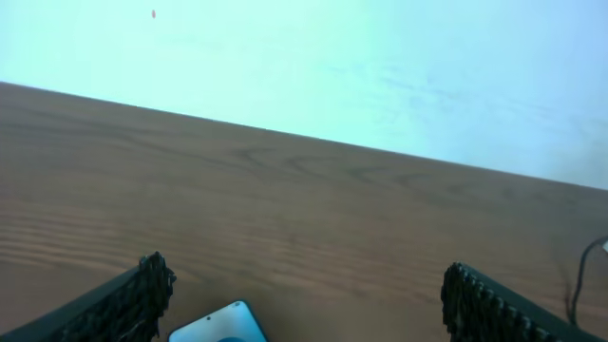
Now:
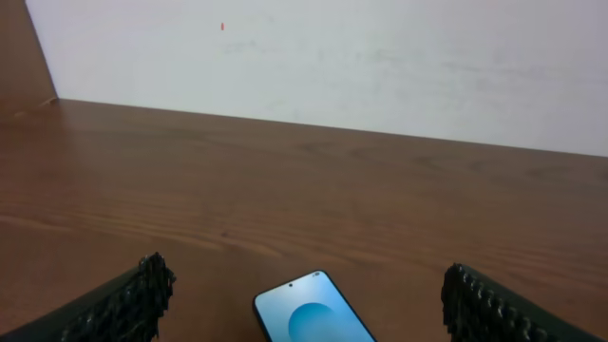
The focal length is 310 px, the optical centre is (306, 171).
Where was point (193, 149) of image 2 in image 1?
[114, 150]
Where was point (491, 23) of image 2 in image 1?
[428, 45]
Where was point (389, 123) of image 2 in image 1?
[327, 130]
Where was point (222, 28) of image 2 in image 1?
[154, 15]
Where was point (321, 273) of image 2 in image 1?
[241, 303]
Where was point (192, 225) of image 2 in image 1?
[105, 247]
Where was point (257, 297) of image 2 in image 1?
[172, 334]
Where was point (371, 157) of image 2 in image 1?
[307, 167]
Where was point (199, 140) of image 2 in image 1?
[123, 139]
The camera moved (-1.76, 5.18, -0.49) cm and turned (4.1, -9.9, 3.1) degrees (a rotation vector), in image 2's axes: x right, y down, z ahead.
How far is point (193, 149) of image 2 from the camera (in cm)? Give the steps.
In image 1: (114, 150)
Lens distortion: small
With the camera's turn undone = (114, 150) rotated by (-4.1, 9.9, -3.1) degrees = (182, 181)
Shift in y = 181 - 149 = 32 px
Pixels from centre = 181 - 171 = 10 px
Depth = (focal length * move down - pixels from centre * move ahead) / shift = (310 * 5.18 - 10 * (-0.49)) / 32 = (1605.8 - (-4.9)) / 32 = 1610.7 / 32 = 50.3 cm
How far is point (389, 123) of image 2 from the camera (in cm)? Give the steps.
In image 1: (327, 130)
Lens distortion: small
With the camera's turn undone = (327, 130) rotated by (-4.1, 9.9, -3.1) degrees = (380, 149)
Shift in y = 149 - 123 = 26 px
Pixels from centre = 149 - 171 = -22 px
Depth = (focal length * move down - pixels from centre * move ahead) / shift = (310 * 5.18 - (-22) * (-0.49)) / 26 = (1605.8 - 10.78) / 26 = 1595.02 / 26 = 61.3 cm
